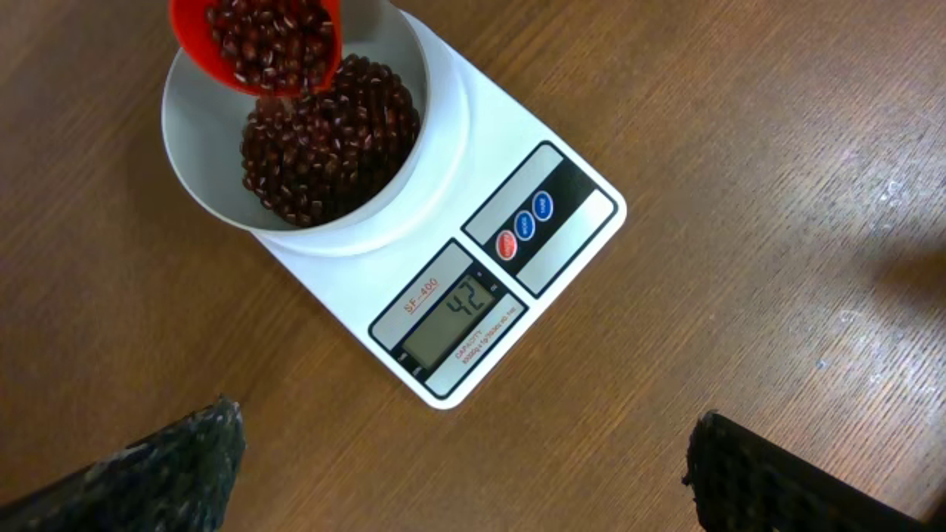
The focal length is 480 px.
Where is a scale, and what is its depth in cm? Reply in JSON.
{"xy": [441, 271], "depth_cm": 25.5}
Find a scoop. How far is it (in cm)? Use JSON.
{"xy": [209, 59], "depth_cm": 17.5}
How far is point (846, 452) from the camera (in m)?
0.248
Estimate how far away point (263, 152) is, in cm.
24.2
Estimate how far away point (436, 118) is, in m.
0.250
